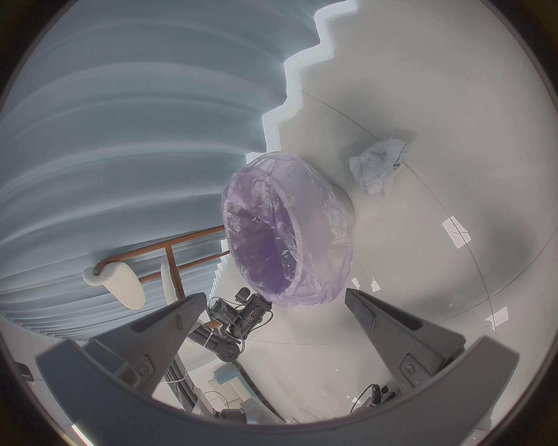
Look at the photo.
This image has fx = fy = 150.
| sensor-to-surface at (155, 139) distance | 26.7 centimetres |
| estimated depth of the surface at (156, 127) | 26.5 centimetres |
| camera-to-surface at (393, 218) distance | 27.8 centimetres |
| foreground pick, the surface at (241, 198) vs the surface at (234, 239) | The surface at (241, 198) |
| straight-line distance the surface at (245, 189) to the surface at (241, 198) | 2.6 centimetres |
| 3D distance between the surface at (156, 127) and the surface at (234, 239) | 34.3 centimetres |
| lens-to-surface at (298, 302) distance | 21.7 centimetres |
